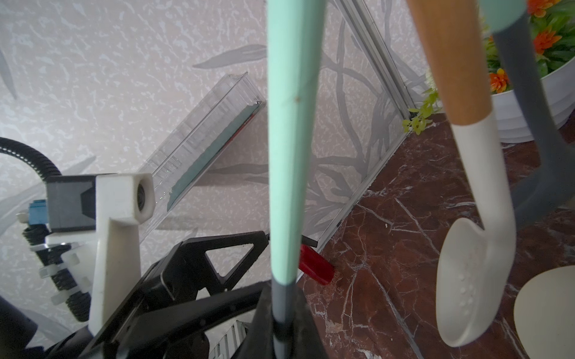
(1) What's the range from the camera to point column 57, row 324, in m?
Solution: 0.405
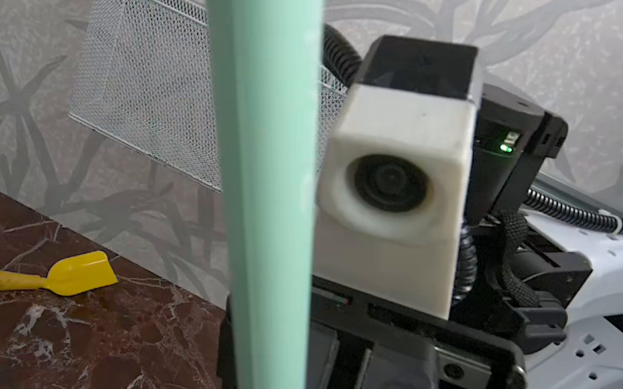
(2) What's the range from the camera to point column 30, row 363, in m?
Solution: 0.449
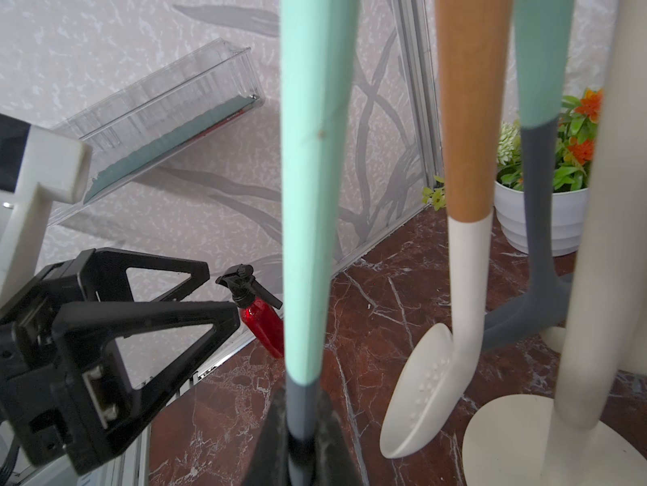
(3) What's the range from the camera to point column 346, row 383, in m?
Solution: 0.381
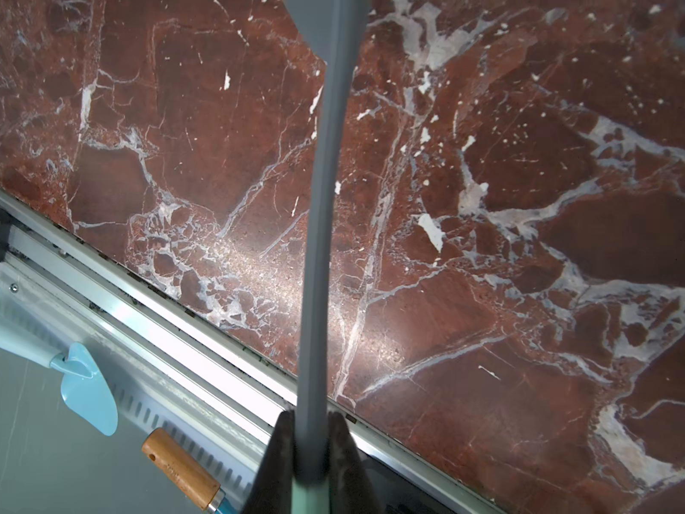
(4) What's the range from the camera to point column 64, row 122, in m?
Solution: 0.240
